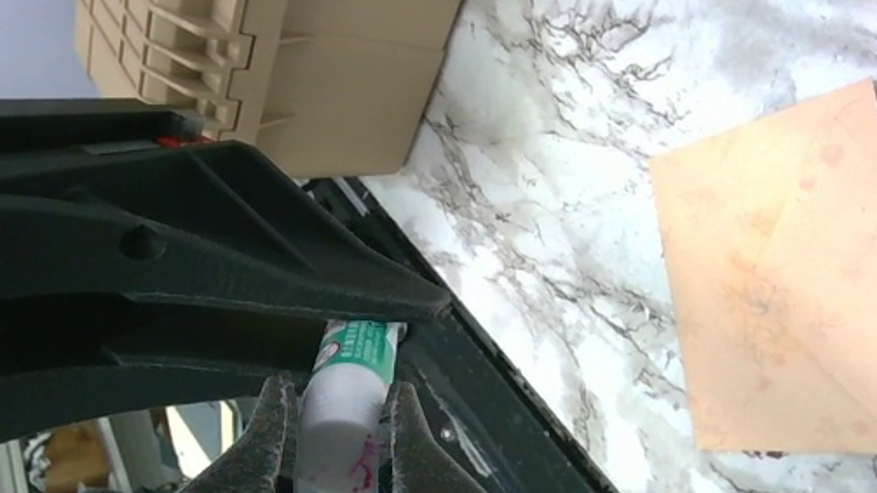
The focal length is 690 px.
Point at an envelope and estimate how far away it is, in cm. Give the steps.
Pixel: (802, 326)
Edge pixels: (763, 120), (825, 450)
Apparent size = √((825 - 763)² + (450 - 120)²) = 336 px
Real size ≈ 15.9 cm
Depth = focal length × real size / apparent size = 690 × 15.9 / 336 = 32.7 cm
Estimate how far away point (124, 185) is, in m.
0.165
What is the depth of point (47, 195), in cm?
14.6
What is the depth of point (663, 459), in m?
0.389
